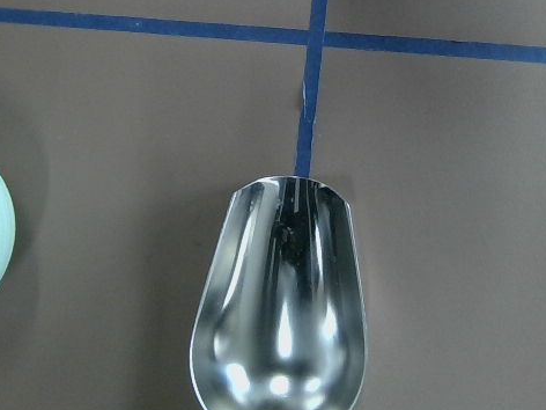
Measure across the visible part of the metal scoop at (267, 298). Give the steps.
Actual size ~ 9.3 cm
Opposite edges: (201, 298), (361, 298)
Size in the image = 361 - 201 = 160 px
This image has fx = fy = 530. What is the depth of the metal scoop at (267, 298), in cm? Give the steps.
Distance from the camera = focal length * actual size / size in the image = 530 * 9.3 / 160 = 30.8 cm
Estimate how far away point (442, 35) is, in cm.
33.5
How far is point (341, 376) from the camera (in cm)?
30.1
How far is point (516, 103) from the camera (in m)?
0.33
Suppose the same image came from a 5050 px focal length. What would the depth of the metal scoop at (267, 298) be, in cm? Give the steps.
Distance from the camera = focal length * actual size / size in the image = 5050 * 9.3 / 160 = 293.5 cm
